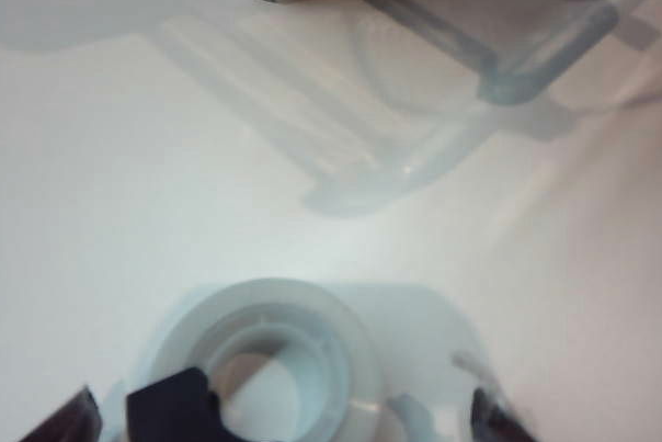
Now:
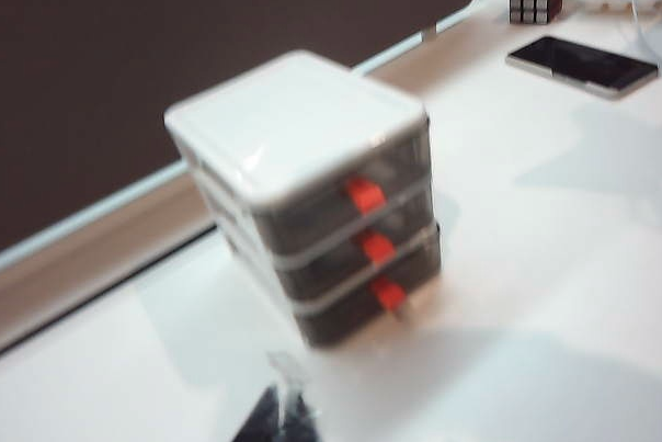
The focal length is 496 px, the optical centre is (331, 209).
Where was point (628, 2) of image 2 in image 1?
out of view
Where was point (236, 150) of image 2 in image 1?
out of view
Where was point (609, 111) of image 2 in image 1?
out of view
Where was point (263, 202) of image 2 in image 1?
out of view
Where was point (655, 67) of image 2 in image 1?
out of view
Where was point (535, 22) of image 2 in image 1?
out of view
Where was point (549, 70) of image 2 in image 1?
out of view
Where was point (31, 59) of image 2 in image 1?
out of view
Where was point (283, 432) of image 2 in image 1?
on the gripper
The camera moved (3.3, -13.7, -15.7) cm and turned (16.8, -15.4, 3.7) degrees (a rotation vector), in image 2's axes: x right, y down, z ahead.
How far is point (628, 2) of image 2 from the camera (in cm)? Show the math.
In image 1: out of view, so can't triangulate
Depth by eye ≈ 65.7 cm
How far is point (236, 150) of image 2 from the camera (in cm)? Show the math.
In image 1: out of view, so can't triangulate
Depth by eye ≈ 31.5 cm
